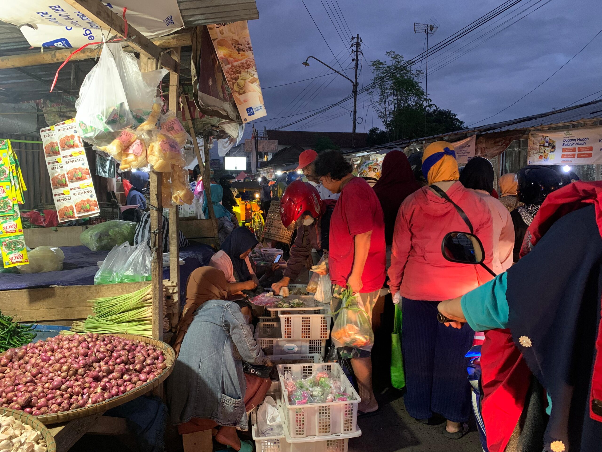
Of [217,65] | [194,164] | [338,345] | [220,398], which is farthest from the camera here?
[194,164]

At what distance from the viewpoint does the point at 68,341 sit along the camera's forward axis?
2.45 metres

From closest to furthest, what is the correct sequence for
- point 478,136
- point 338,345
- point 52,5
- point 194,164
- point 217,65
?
point 52,5, point 338,345, point 217,65, point 478,136, point 194,164

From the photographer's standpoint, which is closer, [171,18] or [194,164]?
[171,18]

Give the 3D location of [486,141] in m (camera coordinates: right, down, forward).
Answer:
(4.24, -1.93, 8.53)

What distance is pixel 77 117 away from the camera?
88.3 inches

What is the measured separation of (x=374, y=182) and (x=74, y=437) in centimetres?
423

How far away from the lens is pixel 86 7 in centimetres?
190

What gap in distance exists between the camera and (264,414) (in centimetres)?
296

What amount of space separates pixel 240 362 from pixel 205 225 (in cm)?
358

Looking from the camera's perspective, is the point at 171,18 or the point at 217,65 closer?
the point at 171,18

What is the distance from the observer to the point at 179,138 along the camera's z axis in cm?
258

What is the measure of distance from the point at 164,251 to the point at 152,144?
3263mm

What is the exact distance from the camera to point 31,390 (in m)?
1.98

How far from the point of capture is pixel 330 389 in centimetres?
287

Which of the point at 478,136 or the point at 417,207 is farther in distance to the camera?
the point at 478,136

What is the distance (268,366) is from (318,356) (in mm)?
554

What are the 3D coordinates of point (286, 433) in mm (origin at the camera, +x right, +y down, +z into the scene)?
(-101, 1471, 2645)

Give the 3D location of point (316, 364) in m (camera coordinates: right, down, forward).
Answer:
(0.13, 1.16, 3.15)

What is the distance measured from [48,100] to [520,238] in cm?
687

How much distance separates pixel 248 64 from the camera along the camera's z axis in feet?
12.9

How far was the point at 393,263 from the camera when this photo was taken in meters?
3.11

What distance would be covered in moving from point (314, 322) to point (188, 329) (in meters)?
1.24
